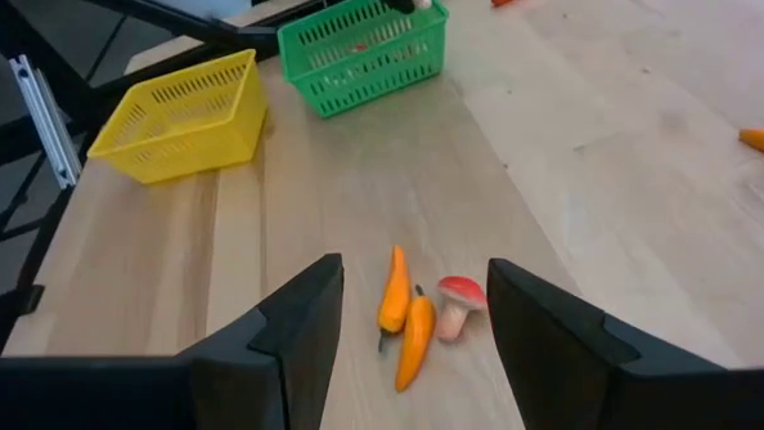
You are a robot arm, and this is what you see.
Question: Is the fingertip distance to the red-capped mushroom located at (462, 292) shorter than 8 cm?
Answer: Nope

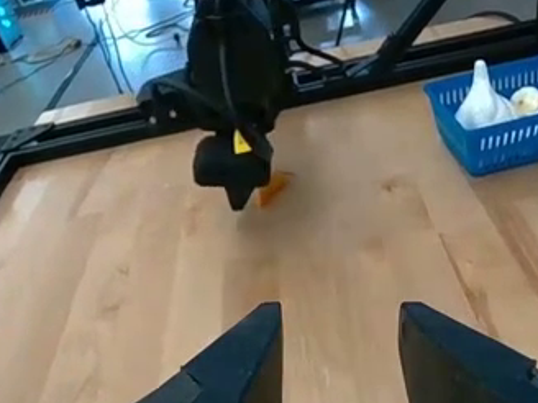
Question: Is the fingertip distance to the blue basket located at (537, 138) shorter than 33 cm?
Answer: Nope

